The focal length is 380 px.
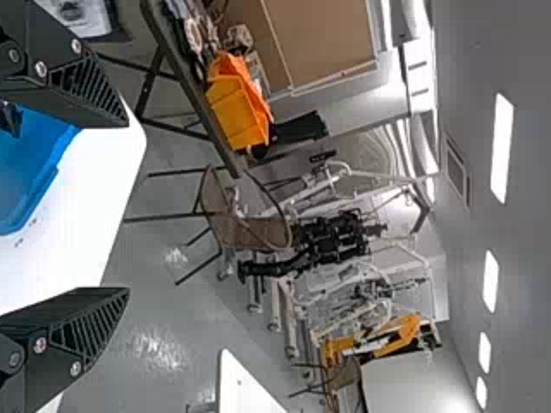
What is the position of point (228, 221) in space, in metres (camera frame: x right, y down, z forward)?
(-0.257, 0.078, 1.993)

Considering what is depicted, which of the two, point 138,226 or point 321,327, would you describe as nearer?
point 138,226

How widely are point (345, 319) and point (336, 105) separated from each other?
2873 millimetres

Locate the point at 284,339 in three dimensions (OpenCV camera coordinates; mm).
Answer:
(100, 1532, 4301)

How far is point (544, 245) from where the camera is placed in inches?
140.63

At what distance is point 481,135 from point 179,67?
12.342 feet

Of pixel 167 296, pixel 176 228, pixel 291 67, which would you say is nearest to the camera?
pixel 167 296

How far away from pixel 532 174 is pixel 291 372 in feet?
10.123

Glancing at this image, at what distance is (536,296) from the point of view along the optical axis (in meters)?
4.023

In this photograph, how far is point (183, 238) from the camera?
103.80 inches

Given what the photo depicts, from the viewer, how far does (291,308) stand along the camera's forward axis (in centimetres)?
473.1

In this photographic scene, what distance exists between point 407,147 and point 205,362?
4.062 m

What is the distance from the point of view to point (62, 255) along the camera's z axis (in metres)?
0.495

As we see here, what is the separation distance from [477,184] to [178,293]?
12.237 feet

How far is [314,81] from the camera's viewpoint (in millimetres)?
3712

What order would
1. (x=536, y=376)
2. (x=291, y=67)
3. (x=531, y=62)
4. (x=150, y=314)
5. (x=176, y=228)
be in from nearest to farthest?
(x=150, y=314) → (x=176, y=228) → (x=531, y=62) → (x=291, y=67) → (x=536, y=376)

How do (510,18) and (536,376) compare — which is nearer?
(510,18)

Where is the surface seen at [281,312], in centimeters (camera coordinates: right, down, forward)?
(6.2, 125.1, 443.0)

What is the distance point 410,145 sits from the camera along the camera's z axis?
523.7cm

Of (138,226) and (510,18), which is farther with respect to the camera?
(510,18)

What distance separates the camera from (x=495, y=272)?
4757 mm

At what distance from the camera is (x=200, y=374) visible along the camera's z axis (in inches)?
92.87

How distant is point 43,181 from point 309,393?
4807 mm
